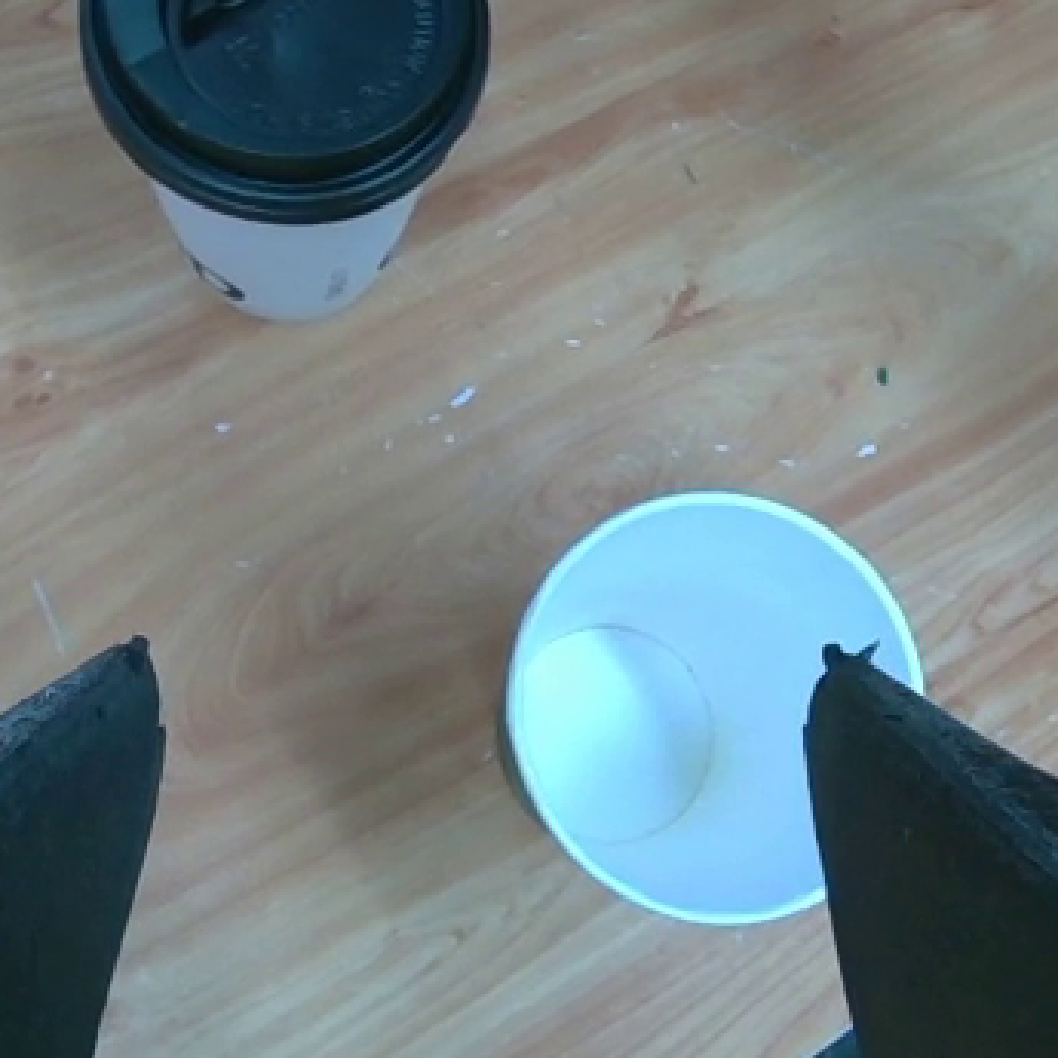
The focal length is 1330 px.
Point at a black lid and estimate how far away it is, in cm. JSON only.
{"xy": [286, 7], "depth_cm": 28.5}
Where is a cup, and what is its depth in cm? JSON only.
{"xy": [694, 605], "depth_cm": 34.4}
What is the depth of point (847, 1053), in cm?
38.8
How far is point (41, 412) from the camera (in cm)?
37.4
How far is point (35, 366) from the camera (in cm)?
37.6
